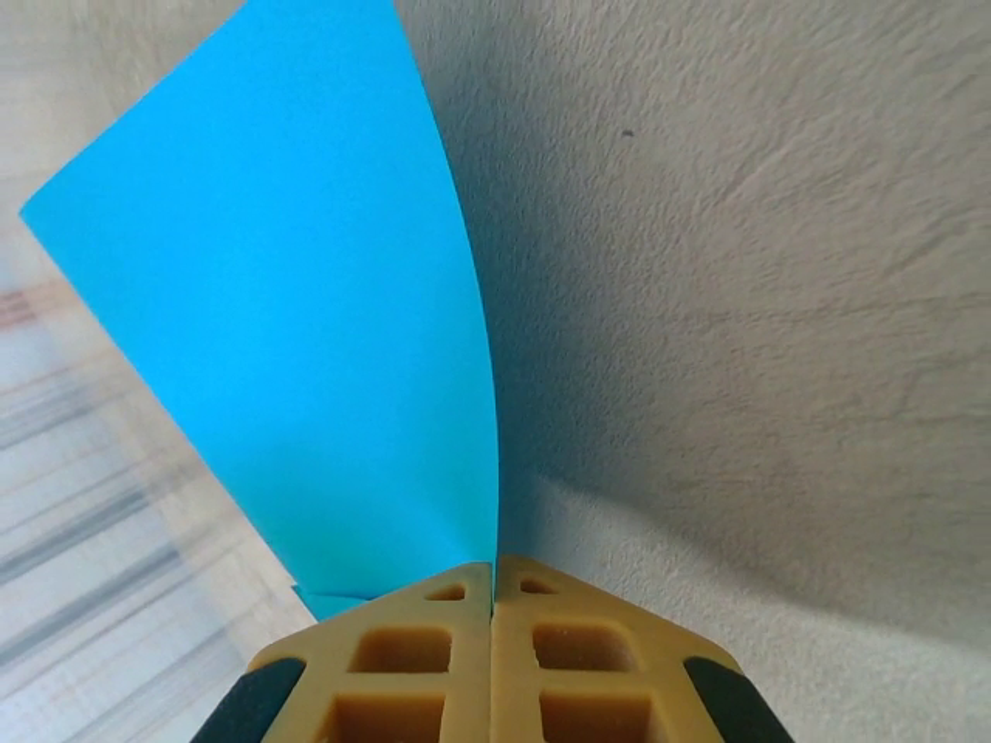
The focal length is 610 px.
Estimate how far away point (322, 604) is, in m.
0.146
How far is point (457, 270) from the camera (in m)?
0.084
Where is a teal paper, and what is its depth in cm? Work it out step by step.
Location: (259, 231)
Edges: (176, 70), (496, 498)
Size in the image = sqrt((496 - 176)**2 + (498 - 70)**2) = 534 px
Physical size ~ 8.0 cm
Depth = focal length * physical size / size in the image = 610 * 8.0 / 534 = 9.1 cm
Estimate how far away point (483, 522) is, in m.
0.100
